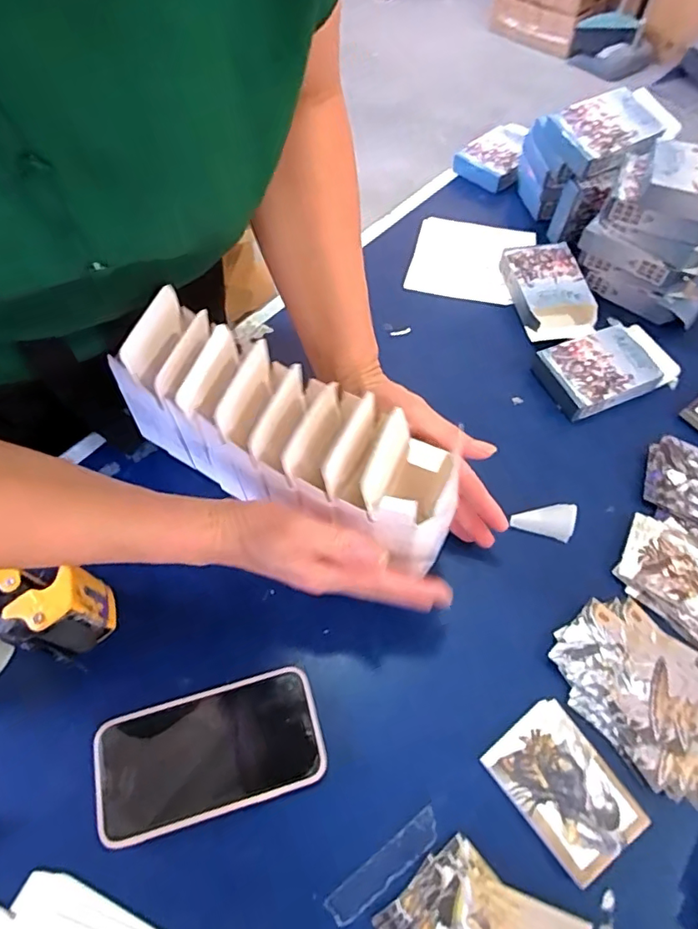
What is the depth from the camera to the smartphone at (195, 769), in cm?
37.6
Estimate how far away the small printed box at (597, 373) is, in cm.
55.1
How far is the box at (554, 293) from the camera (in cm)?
60.5
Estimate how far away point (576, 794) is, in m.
0.362
